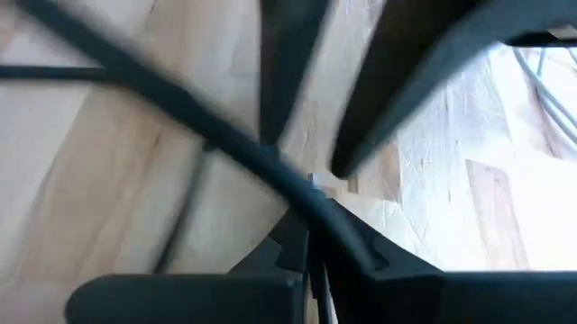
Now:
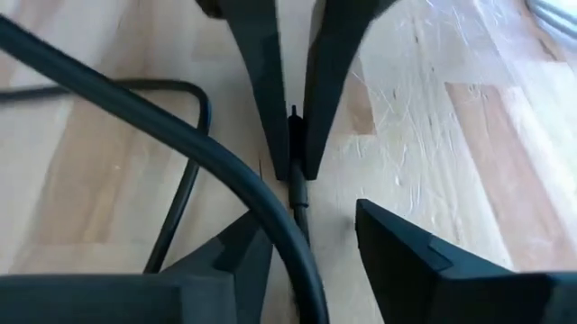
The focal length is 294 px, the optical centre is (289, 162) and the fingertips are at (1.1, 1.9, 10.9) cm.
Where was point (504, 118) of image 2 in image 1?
[509, 206]
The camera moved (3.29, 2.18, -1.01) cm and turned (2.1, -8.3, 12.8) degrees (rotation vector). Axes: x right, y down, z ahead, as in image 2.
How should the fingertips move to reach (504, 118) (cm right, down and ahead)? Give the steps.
In image 1: (509, 206)
Lens distortion: small
Without the rotation = (509, 206) rotated by (-2.1, 8.3, -12.8) degrees = (591, 162)
Parallax in x = 591 - 504 = 87 px
Pixels from centre = 591 - 289 = 302 px
Depth = (focal length * move right - pixels from centre * move ahead) / parallax = (294 * 3.29 - 302 * (-1.01)) / 87 = (967.26 - (-305.02)) / 87 = 1272.28 / 87 = 14.6 cm
Right of the camera = (x - centre x) * depth / focal length = (504 - 289) * 14.6 / 294 = 10.7 cm
Down from the camera = (y - centre y) * depth / focal length = (118 - 162) * 14.6 / 294 = -2.2 cm
Offset = (right, down, depth) - fingertips = (10.7, -2.2, 14.6) - (1.1, 1.9, 10.9) = (9.6, -4.1, 3.7) cm
Between the fingers? no
